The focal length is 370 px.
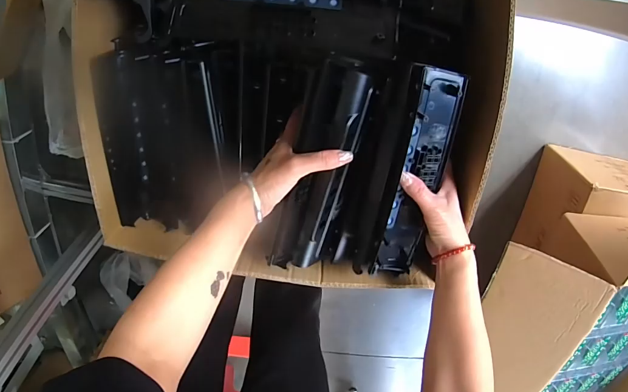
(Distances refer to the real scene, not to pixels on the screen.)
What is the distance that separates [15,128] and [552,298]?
4.170 feet

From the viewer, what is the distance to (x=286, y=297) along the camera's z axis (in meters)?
0.604

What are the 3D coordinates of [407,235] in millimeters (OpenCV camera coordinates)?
(118, 50, 455)

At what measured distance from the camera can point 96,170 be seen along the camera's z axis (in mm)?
413

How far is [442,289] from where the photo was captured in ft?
1.312

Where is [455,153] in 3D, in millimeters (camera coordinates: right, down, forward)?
(182, -52, 452)

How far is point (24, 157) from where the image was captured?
2.559 feet

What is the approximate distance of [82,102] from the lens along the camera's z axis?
14.51 inches

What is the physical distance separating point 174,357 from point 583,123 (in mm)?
1084

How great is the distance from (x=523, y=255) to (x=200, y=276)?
549 millimetres

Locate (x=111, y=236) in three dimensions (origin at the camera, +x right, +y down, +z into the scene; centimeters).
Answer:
(-27.1, 5.8, 44.8)

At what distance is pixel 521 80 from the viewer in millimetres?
798

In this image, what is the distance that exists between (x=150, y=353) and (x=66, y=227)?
1.114 m

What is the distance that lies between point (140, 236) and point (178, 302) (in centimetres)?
22.2

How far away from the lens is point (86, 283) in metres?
1.100

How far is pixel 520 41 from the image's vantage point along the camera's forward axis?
751mm

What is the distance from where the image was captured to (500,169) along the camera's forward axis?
3.049 feet

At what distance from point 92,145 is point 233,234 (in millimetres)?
223
